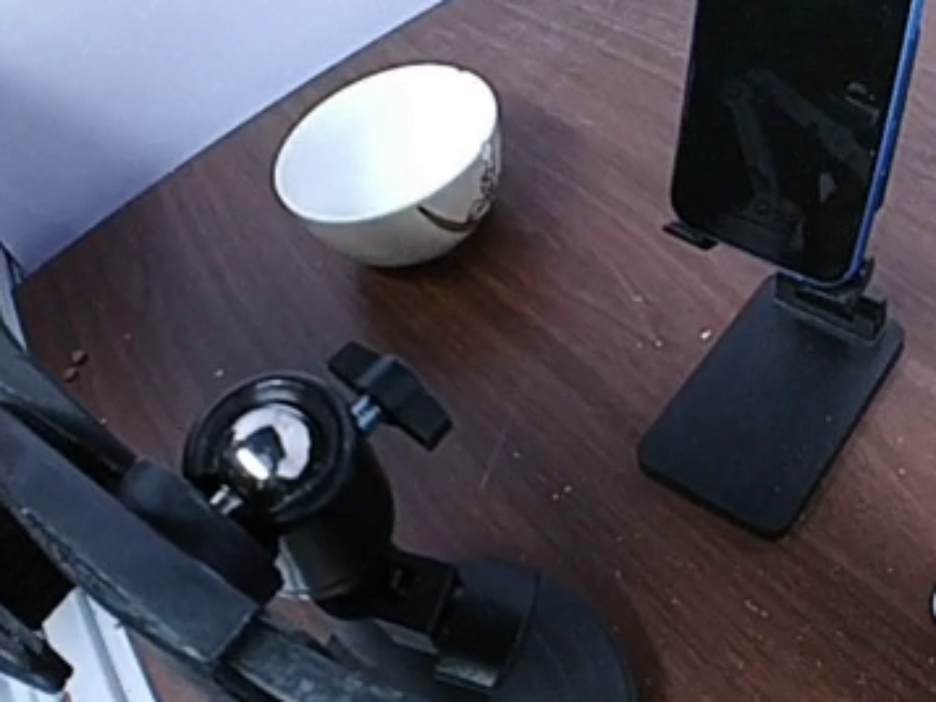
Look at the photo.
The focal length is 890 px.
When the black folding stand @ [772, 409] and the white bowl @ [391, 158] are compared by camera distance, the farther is the white bowl.
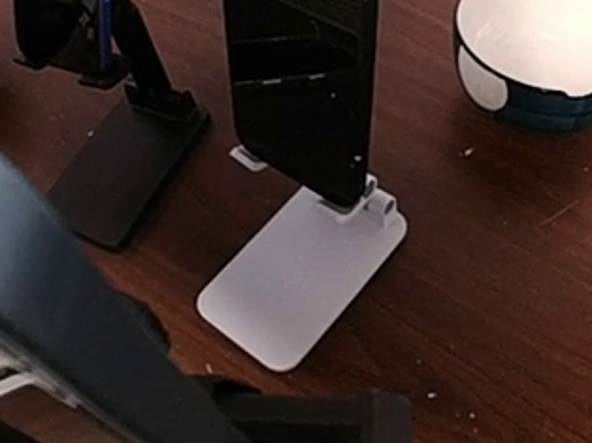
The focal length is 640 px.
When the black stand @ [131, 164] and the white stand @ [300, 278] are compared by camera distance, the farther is the black stand.
